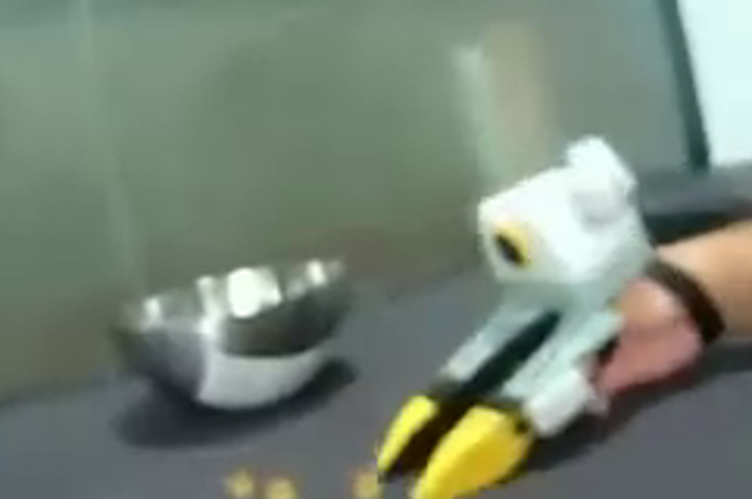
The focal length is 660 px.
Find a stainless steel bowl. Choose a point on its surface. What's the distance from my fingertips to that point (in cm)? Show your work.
Where the fingertips would meet: pixel (381, 497), depth ~ 12.4 cm
Stainless steel bowl: pixel (235, 341), depth ~ 43.7 cm
Ahead = object depth - fingertip depth = 43.7 - 12.4 = 31.3 cm
Right of the fingertips ~ -10.5 cm
Down from the fingertips ~ 1.6 cm
Total distance = sqrt(ahead**2 + right**2 + down**2) = sqrt(31.3**2 + (-10.5)**2 + 1.6**2) = 33.1 cm
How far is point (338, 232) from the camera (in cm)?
96.3
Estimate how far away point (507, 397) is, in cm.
31.7
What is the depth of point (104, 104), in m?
0.749
